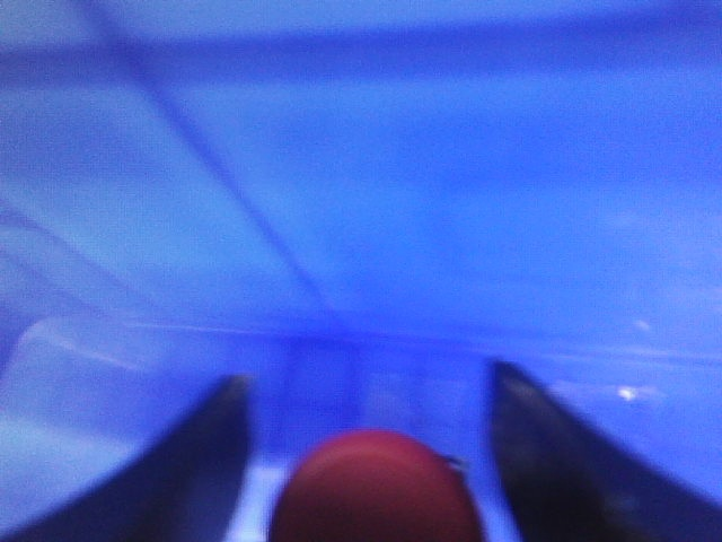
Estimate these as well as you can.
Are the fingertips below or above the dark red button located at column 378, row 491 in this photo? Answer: above
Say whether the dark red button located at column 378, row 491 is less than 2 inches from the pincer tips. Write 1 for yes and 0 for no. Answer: 1
